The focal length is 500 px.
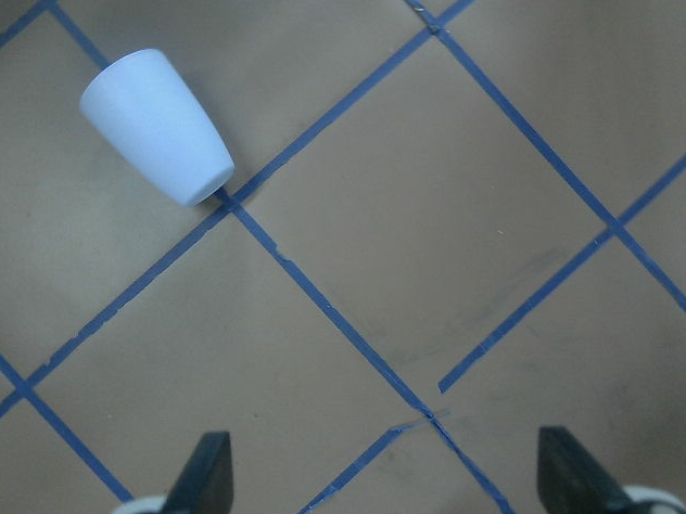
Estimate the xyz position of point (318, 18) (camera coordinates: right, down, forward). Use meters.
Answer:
(-0.022, -0.210, 0.445)

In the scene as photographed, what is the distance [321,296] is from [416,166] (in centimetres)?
14.2

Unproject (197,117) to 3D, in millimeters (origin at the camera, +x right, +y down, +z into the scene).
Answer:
(-112, -107, 388)

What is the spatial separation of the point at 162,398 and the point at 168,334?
5.5 cm

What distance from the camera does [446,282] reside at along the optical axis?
0.444 m

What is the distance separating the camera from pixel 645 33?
1.484 ft

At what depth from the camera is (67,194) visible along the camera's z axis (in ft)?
1.427

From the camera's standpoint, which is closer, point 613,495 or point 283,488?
point 613,495

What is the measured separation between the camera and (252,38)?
1.454 ft

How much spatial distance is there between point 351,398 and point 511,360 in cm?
14.6

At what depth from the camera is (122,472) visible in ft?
1.415

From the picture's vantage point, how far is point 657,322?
1.471 ft

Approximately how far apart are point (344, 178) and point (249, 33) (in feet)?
0.502

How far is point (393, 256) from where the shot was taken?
1.452 ft

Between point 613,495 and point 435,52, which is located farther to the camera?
point 435,52

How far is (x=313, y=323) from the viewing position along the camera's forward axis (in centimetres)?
43.9

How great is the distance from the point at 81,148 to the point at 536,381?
0.447 m

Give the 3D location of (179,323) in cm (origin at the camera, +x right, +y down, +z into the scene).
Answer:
(-14.1, 5.8, 43.5)

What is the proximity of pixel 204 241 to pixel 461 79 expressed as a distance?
0.268 meters

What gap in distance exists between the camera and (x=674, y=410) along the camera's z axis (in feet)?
1.468
